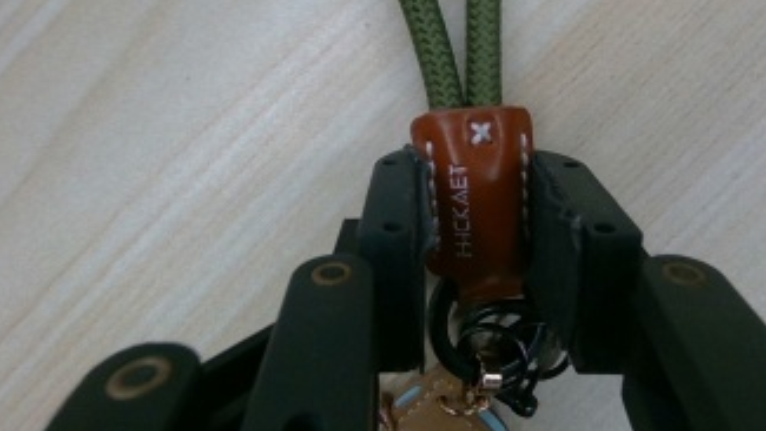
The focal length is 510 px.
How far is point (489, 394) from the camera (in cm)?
8.9
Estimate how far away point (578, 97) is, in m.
0.11
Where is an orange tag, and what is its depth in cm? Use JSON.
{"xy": [474, 140], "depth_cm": 8.9}
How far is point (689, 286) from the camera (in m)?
0.07
